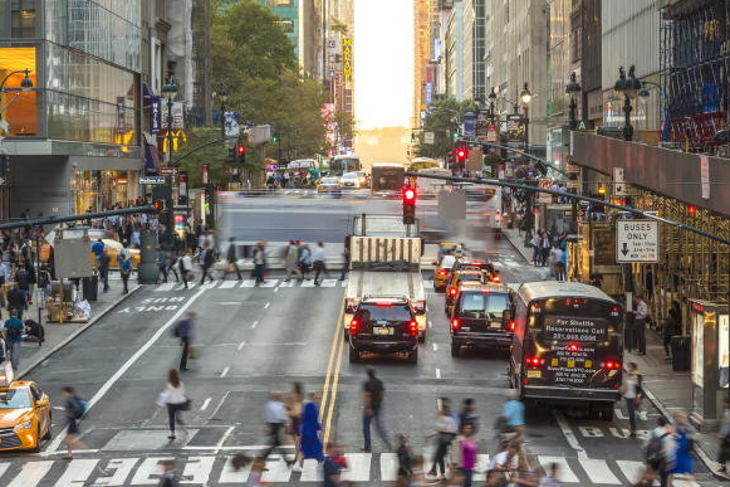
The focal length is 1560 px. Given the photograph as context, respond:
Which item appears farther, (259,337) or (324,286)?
(324,286)

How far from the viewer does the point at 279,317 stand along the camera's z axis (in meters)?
58.1

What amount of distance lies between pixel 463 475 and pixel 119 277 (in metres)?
49.1

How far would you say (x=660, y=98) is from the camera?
72371 mm

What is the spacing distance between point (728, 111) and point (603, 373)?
16843mm

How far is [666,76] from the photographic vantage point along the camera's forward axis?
68.5 metres

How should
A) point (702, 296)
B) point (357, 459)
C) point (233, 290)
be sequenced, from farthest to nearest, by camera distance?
1. point (233, 290)
2. point (702, 296)
3. point (357, 459)

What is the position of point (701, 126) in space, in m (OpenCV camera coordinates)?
(12.20, -4.22, 57.03)

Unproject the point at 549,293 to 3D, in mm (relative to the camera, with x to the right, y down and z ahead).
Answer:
(4651, 1269, 39423)

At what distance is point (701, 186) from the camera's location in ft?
129

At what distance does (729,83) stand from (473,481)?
94.4ft

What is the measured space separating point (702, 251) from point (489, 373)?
8.59m

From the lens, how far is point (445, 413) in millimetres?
32529

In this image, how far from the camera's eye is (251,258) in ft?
243

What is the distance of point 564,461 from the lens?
34.5m

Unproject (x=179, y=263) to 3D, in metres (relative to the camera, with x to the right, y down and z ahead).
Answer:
(-8.40, 0.91, 70.42)

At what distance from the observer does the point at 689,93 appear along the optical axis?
63961 millimetres

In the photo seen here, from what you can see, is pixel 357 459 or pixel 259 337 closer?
pixel 357 459

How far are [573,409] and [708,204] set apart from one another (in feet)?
21.8

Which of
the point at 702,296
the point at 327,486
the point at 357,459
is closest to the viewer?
the point at 327,486

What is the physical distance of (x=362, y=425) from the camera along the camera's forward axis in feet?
123

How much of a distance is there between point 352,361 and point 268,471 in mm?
15374
